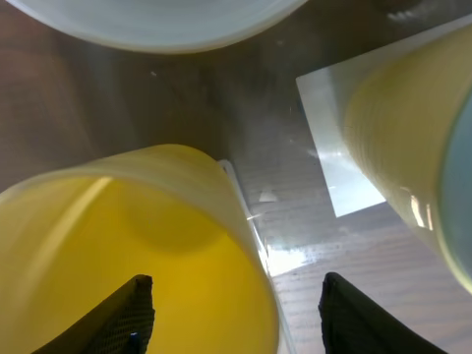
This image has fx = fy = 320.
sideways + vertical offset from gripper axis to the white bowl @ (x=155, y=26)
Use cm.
left by 3.2 centimetres; up by 7.1 centimetres
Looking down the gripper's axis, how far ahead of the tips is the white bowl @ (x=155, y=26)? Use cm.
roughly 8.4 centimetres
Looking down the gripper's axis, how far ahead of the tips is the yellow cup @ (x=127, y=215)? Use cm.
roughly 6.2 centimetres
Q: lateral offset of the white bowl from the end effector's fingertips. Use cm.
left by 3.2 centimetres
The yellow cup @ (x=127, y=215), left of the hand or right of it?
left
